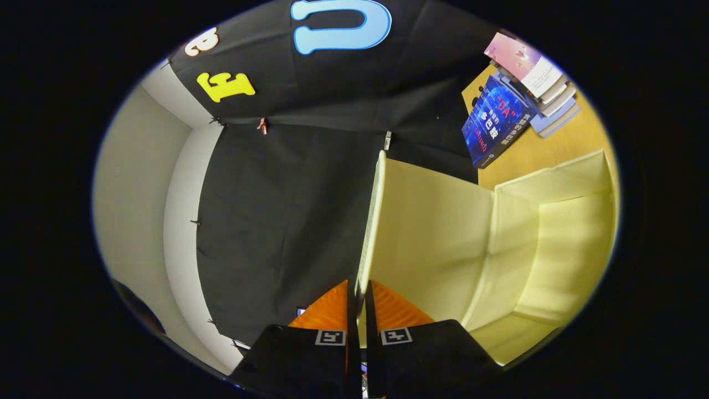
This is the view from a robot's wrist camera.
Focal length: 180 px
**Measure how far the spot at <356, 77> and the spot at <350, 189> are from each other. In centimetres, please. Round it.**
59 centimetres.

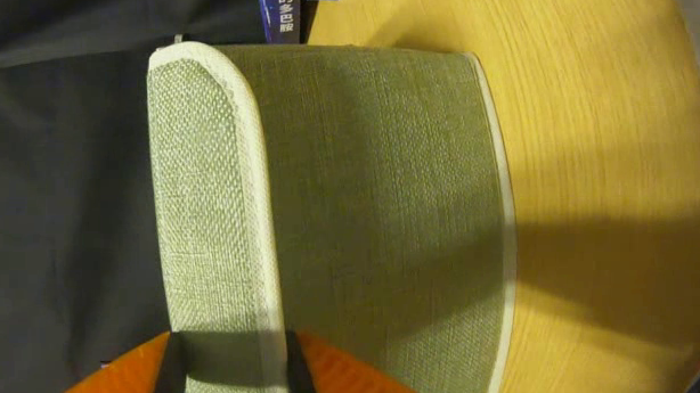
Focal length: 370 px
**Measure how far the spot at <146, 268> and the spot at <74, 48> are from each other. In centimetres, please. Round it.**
79 centimetres.

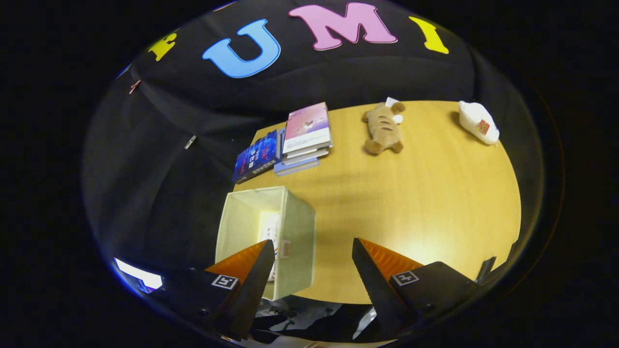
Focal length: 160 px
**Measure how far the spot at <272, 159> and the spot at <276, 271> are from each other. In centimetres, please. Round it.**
43 centimetres.

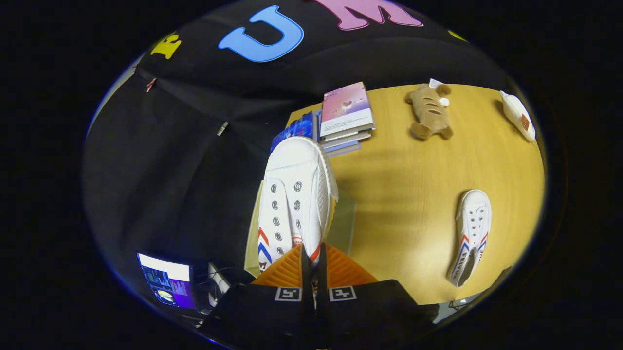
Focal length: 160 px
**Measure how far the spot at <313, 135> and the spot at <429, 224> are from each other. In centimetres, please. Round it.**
45 centimetres.

